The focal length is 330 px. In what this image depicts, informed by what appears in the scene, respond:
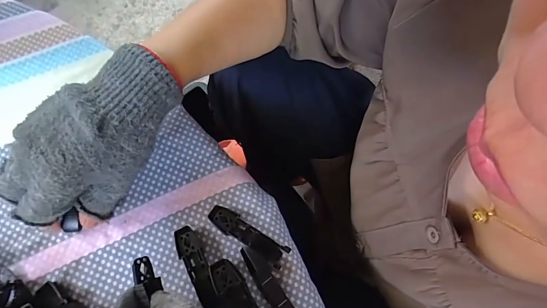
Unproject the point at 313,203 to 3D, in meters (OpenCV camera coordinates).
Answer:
(0.055, 0.067, 0.444)

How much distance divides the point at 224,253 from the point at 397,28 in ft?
0.697

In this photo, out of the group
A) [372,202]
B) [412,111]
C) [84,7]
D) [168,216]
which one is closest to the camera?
[412,111]

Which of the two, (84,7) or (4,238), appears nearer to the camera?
(4,238)

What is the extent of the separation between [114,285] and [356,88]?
1.053ft

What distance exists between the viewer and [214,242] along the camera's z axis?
0.263 meters

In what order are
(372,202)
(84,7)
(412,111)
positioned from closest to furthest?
1. (412,111)
2. (372,202)
3. (84,7)

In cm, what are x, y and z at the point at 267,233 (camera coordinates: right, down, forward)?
(-0.5, 6.5, 26.7)

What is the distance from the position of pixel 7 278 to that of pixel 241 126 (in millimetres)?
260

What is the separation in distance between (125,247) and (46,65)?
19.8cm

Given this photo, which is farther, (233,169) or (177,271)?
(233,169)

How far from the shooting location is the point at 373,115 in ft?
0.962

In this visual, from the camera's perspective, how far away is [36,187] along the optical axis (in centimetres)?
20.8

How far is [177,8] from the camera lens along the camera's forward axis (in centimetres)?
135.1

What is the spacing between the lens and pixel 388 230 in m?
0.295

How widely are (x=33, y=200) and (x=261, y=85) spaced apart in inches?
9.41

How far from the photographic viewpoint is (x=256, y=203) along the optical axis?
27.6 centimetres

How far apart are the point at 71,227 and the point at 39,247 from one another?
0.031 metres

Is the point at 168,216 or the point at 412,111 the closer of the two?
the point at 412,111

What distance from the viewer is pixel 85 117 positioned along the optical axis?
21.0 cm

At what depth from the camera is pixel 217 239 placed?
264 mm

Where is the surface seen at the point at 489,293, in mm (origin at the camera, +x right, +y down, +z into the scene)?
(146, 94, 219)

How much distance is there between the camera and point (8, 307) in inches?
9.20
